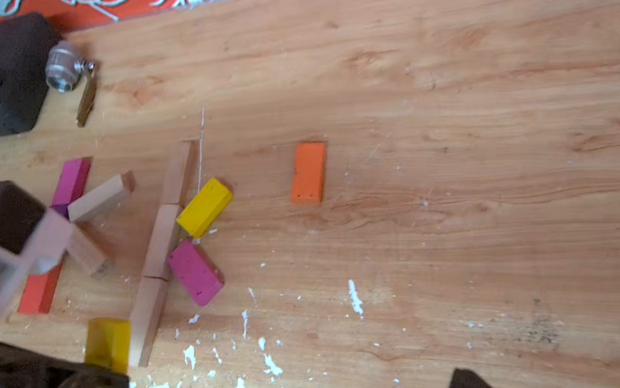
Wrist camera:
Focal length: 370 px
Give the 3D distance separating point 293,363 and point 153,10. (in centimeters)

approx. 56.4cm

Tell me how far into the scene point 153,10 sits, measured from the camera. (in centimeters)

approx. 59.1cm

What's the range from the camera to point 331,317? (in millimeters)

approx. 331mm

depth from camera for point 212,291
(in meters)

approx. 0.351m

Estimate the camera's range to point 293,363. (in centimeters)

approx. 32.1cm

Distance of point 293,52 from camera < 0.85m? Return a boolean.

true

